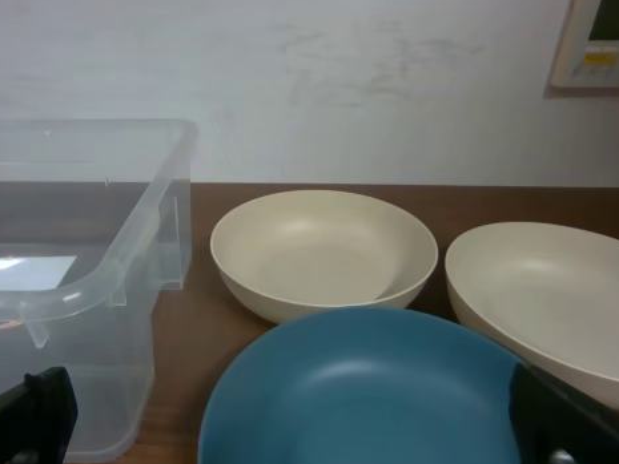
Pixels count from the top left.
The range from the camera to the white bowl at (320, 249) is 0.46 meters.
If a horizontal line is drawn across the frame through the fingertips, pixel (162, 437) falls below it.
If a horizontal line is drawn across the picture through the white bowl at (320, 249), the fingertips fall below it.
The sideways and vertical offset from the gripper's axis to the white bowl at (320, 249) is 0.04 meters to the right and 0.14 meters down.
